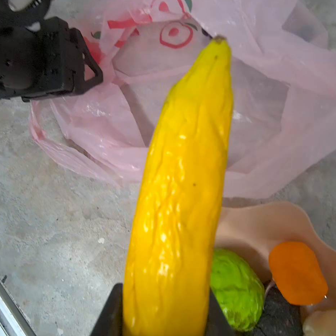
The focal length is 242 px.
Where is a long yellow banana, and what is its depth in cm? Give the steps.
Location: (181, 189)
Edges: (139, 194), (222, 204)
Span in the image = √((222 − 139)² + (204 − 194)²) = 84 px
True span ≈ 2.5 cm
Distance = focal length × true span ÷ span in the image = 242 × 2.5 ÷ 84 = 7.2 cm
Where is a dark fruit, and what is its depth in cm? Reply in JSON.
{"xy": [275, 323], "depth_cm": 23.9}
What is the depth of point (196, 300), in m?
0.068
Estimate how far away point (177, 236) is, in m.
0.068
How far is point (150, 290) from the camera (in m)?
0.067
